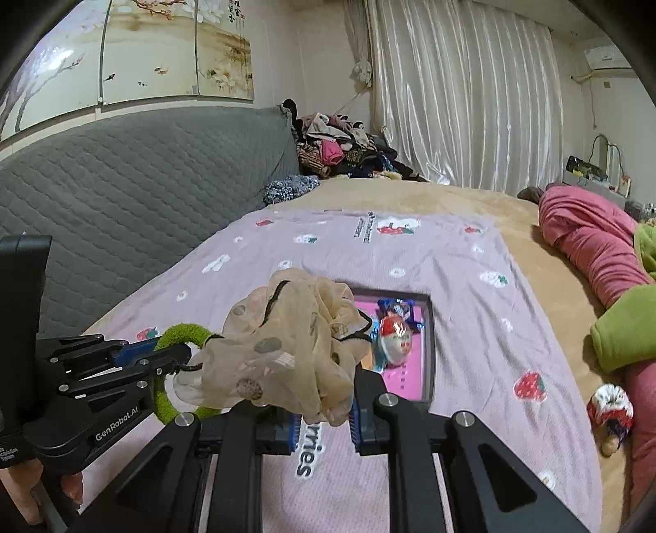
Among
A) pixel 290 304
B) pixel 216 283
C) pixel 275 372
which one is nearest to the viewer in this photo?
pixel 275 372

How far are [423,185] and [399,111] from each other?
1210mm

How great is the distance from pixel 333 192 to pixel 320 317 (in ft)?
4.219

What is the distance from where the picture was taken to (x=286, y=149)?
1483 mm

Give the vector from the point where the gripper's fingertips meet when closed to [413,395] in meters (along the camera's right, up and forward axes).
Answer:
(0.117, -0.111, 0.177)

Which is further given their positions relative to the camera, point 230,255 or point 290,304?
point 230,255

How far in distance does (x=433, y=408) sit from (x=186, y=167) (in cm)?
105.0

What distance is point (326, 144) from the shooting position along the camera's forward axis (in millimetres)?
1644

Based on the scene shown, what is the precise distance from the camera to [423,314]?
431 millimetres

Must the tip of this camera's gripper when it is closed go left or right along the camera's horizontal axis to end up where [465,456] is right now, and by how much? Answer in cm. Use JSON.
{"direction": "right", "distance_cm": 3.6}

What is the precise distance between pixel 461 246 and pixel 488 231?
0.205m

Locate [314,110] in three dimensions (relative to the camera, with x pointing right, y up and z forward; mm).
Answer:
(-119, 1869, 2193)

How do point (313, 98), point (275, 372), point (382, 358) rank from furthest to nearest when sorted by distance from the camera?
1. point (313, 98)
2. point (382, 358)
3. point (275, 372)

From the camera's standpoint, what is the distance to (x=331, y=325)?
0.101 m

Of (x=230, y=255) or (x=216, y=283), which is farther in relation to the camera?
(x=230, y=255)

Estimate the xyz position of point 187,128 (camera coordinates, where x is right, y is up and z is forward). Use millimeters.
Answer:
(-569, 648, 767)

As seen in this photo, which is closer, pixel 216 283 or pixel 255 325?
pixel 255 325

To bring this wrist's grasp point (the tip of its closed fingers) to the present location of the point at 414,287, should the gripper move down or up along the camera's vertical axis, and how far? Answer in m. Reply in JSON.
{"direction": "up", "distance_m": 0.034}

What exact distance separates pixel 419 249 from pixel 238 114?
1213 mm

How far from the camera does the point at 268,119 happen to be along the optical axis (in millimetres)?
1329

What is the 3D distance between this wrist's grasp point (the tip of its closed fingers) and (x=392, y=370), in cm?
25.6

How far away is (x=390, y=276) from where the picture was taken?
53.9 cm

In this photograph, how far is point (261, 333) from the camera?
85mm

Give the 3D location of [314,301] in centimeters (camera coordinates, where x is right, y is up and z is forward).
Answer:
(-0.4, -0.6, 9.8)

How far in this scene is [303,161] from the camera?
1.658m

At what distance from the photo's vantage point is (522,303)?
0.414 metres

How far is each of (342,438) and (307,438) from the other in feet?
0.145
